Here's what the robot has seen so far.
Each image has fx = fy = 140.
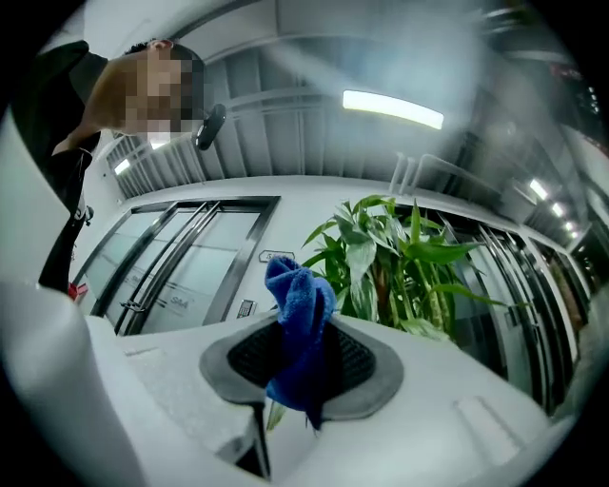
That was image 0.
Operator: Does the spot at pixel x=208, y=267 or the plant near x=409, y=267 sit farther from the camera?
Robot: The spot at pixel x=208, y=267.
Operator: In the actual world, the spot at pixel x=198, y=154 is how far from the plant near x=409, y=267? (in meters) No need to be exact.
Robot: 3.1 m.
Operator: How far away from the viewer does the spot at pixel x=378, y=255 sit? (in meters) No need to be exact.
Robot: 0.3 m.
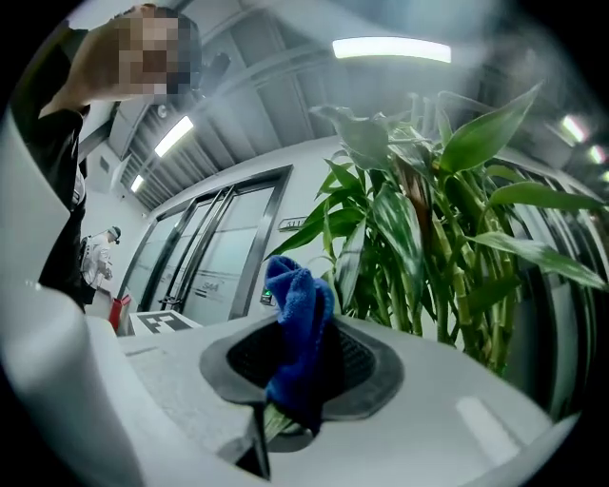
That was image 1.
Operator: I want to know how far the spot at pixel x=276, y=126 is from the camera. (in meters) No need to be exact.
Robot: 1.7 m.
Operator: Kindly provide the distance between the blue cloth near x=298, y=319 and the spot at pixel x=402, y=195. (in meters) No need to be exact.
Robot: 0.2 m.
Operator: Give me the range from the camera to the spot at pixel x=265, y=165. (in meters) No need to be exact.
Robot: 1.7 m.
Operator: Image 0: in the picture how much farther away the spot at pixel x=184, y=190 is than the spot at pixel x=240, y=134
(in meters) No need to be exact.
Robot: 0.4 m.
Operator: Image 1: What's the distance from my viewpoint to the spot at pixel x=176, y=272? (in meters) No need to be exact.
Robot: 1.1 m.
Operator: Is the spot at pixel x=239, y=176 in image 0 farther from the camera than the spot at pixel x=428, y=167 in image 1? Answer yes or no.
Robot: Yes.
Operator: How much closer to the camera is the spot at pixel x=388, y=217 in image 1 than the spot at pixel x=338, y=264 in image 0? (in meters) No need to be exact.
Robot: 0.3 m.
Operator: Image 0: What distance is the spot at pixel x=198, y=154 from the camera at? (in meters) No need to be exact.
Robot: 1.9 m.
